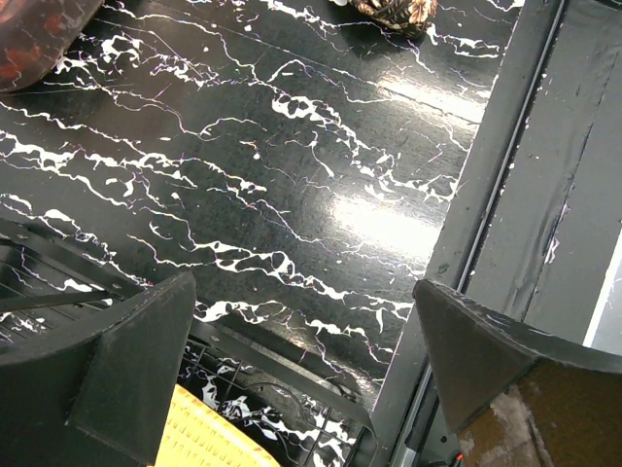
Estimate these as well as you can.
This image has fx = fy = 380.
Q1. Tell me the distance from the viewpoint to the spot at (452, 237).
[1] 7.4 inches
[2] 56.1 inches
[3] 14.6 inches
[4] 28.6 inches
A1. [3]

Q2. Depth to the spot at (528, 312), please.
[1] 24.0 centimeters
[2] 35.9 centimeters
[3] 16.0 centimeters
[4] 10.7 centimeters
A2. [2]

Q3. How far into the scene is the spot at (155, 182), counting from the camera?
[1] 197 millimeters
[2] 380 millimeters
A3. [2]

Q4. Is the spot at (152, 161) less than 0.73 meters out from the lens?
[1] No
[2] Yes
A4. [2]

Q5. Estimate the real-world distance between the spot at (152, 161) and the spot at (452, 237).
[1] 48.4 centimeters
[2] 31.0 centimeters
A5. [2]

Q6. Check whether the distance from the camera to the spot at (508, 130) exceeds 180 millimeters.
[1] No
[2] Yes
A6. [2]

